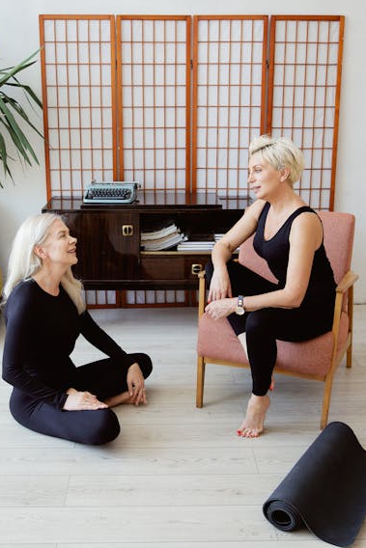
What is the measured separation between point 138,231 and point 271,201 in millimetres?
1139

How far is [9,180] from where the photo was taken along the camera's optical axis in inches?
154

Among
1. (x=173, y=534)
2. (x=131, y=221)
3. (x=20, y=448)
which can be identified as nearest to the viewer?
(x=173, y=534)

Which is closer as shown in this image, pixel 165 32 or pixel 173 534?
pixel 173 534

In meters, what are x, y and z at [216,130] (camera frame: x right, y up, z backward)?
(0.21, 0.89, -3.89)

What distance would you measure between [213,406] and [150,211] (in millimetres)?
1212

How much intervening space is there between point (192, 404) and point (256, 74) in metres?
2.06

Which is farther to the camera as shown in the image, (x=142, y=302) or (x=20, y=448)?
(x=142, y=302)

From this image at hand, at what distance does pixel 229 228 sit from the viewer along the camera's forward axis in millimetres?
3803

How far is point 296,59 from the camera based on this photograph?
3772 mm

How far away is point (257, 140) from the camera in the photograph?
8.43ft

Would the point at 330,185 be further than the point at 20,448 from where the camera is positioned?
Yes

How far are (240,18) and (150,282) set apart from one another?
5.40ft

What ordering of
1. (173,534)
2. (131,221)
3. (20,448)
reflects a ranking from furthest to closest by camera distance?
1. (131,221)
2. (20,448)
3. (173,534)

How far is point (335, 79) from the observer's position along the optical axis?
3824 mm

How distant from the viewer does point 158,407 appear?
2845 mm

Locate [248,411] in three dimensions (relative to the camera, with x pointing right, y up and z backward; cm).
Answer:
(27, -56, -262)

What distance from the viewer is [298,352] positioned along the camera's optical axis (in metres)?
2.56

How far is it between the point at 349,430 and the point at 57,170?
2.37 meters

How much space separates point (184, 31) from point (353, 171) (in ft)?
4.48

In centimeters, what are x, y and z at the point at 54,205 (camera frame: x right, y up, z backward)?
(-75, 40, -364)

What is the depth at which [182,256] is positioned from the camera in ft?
11.9

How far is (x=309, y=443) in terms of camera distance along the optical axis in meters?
2.57
